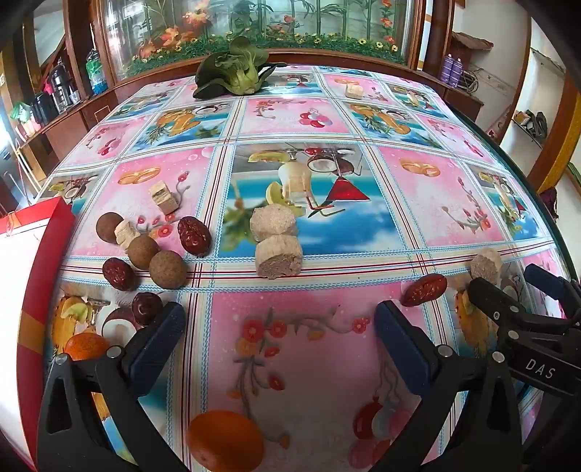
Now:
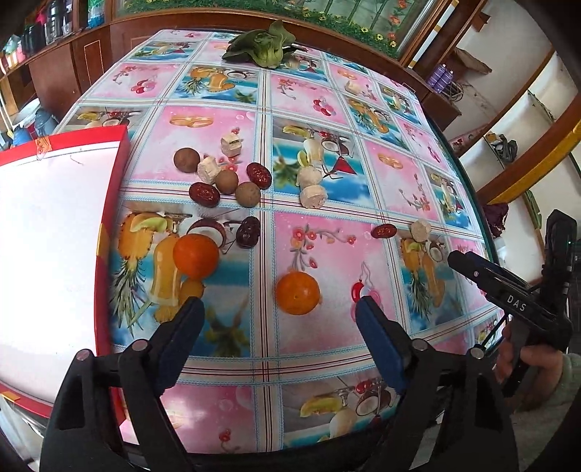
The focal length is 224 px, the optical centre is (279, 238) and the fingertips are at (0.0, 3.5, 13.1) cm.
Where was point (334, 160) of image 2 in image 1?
[329, 185]
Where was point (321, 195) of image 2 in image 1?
[283, 254]
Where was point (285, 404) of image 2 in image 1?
out of view
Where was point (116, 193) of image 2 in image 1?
[52, 273]
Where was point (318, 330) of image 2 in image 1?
out of view
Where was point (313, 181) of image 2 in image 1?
[273, 230]
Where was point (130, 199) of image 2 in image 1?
[65, 280]
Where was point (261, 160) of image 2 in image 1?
[208, 210]
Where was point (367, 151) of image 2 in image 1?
[383, 161]
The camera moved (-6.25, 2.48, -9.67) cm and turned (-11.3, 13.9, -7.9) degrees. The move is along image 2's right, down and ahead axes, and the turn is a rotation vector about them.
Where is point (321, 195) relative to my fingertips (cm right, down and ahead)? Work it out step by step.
Same point in image 1: (283, 254)
Lens distortion: small
Without the rotation = (283, 254) rotated by (11.3, -13.9, 7.9) degrees = (228, 206)
Disparity in x = 228 - 321 = -93 px
Pixels from centre = 228 - 279 = -51 px
Depth = (focal length × move right - pixels from centre × move ahead) / disparity = (224 × (-6.25) - (-51) × (-9.67)) / (-93) = (-1400 - 493.17) / (-93) = -1893.17 / (-93) = 20.4 cm
Right of the camera = (x - centre x) × depth / focal length = (321 - 279) × 20.4 / 224 = 3.8 cm
Down from the camera = (y - centre y) × depth / focal length = (195 - 238) × 20.4 / 224 = -3.9 cm
From the fingertips = (right, down, depth) - fingertips = (3.8, -3.9, 20.4) - (0.0, 3.5, 13.1) = (3.8, -7.4, 7.3) cm
Between the fingers? no
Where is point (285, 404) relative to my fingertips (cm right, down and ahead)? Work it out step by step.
Same point in image 1: out of view, so can't triangulate
Estimated depth ≈ 13.6 cm
Right of the camera ≈ 0.5 cm
Down from the camera ≈ 12.6 cm
From the fingertips = (right, down, depth) - fingertips = (0.5, 12.6, 13.6) - (0.0, 3.5, 13.1) = (0.5, 9.1, 0.5) cm
Between the fingers? no
